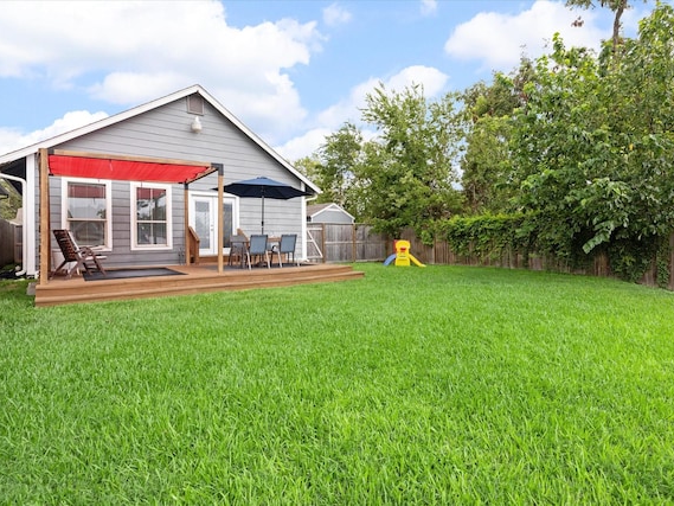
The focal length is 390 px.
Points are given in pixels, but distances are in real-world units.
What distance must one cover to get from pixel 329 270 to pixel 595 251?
7.34 metres

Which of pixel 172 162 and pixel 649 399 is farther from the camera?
pixel 172 162

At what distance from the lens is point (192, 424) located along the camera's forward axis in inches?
85.4

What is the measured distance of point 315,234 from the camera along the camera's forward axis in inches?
631

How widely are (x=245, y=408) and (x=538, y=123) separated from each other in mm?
9304

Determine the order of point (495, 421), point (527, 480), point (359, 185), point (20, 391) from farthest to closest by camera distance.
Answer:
point (359, 185), point (20, 391), point (495, 421), point (527, 480)

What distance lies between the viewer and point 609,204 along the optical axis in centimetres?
773

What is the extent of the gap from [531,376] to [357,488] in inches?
72.5

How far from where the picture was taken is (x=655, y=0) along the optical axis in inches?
323

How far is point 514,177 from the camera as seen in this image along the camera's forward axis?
1001cm

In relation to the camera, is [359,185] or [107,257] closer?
[107,257]

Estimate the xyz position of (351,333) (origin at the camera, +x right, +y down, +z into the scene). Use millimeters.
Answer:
(153, 865, 4187)

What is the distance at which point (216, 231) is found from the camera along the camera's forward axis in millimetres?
10844

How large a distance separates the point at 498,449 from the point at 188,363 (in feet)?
7.89

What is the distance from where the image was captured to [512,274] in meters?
11.0

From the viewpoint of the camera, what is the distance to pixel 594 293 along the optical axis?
726 centimetres

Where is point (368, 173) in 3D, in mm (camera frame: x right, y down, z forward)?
(1450, -3596, 17633)

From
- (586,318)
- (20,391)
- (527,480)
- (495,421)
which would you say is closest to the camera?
(527,480)

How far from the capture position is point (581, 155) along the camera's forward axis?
27.9 feet

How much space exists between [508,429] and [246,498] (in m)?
1.39

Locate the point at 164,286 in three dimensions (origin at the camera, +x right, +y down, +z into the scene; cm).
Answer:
(-320, 61, 722)

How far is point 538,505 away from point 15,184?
41.4 feet

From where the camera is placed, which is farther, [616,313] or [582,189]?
[582,189]
